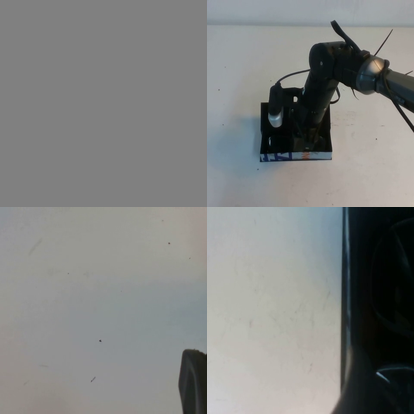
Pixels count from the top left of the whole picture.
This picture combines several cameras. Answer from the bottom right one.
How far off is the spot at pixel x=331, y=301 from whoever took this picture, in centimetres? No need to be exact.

16 centimetres

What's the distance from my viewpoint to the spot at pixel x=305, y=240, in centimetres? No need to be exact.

16 centimetres

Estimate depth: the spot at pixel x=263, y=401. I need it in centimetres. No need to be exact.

17 centimetres

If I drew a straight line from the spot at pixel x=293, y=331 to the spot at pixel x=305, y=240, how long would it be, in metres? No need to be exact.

0.06 metres

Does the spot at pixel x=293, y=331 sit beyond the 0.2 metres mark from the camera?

no

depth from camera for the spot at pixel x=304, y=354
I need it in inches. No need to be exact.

6 inches

